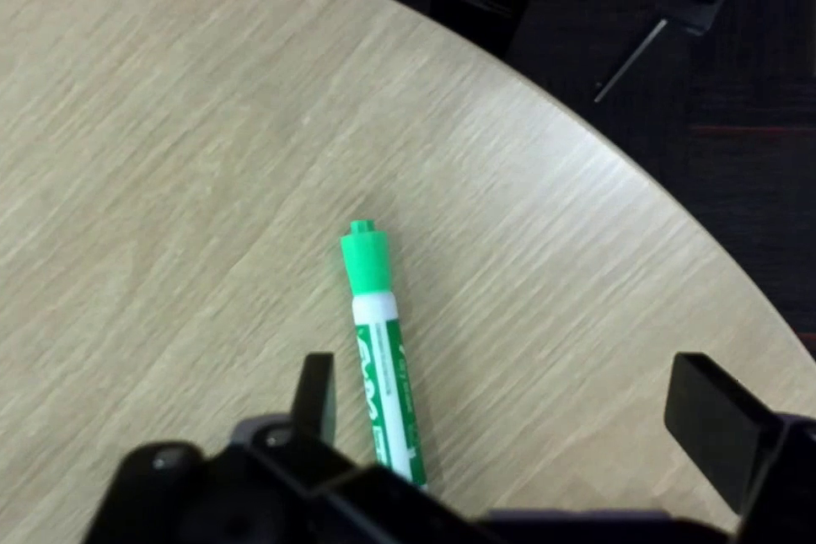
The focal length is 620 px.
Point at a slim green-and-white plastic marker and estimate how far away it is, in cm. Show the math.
Position in the image: (386, 363)
Edge pixels: (360, 358), (403, 351)
Apparent size = √((403 − 360)² + (358 − 351)²) = 44 px
True size ≈ 1.6 cm
Distance from the camera = focal length × true size ÷ apparent size = 620 × 1.6 ÷ 44 = 22.5 cm
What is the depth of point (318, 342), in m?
0.24
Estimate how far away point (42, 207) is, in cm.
23.4
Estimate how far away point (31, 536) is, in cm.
24.0
